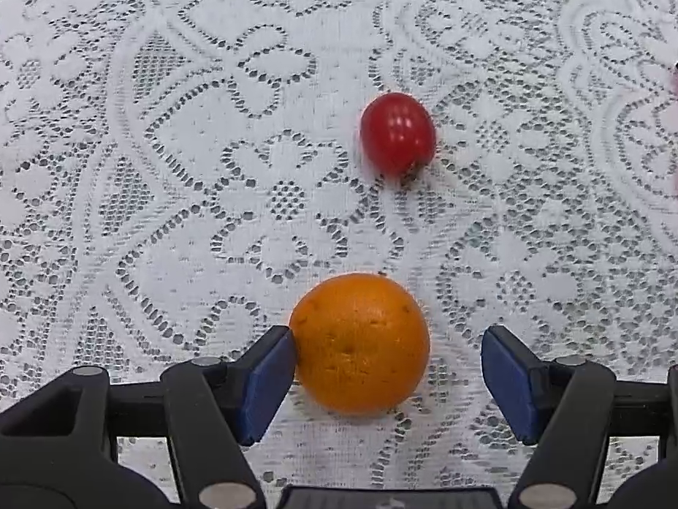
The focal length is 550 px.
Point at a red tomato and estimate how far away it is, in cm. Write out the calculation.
Location: (397, 134)
Endpoints: (371, 100), (418, 169)
Size in pixels = √((418 - 371)² + (169 - 100)²) = 83 px
True size ≈ 3.4 cm
Distance = focal length × true size / size in pixels = 550 × 3.4 / 83 = 22.5 cm
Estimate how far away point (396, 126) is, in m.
0.212
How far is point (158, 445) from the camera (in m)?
0.168
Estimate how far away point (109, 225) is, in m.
0.201
